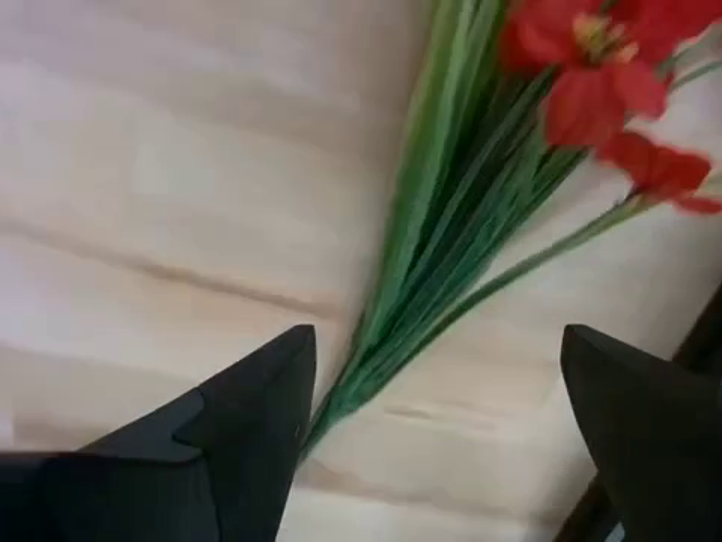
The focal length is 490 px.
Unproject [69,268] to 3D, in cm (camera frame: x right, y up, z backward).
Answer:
(-8.9, 0.1, -15.8)

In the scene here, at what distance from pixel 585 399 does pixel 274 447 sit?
0.059 metres

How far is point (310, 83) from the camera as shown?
12.8 cm

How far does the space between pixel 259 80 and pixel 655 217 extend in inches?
4.79

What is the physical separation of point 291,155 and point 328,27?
0.035 metres

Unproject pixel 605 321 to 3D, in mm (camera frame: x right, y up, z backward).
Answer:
(83, -17, -158)

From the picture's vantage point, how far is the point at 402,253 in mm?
137

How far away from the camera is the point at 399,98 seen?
0.128 m

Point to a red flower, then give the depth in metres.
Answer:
[587,76], 0.099 metres

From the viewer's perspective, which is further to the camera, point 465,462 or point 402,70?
point 465,462

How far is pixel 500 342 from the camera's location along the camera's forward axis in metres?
0.164

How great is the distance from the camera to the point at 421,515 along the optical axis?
20.8 cm

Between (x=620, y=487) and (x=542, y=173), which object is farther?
(x=542, y=173)

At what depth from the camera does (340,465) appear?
195 millimetres

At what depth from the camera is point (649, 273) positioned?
0.149m

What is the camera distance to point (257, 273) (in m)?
0.156

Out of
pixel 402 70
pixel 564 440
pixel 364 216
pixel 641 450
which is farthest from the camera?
pixel 564 440
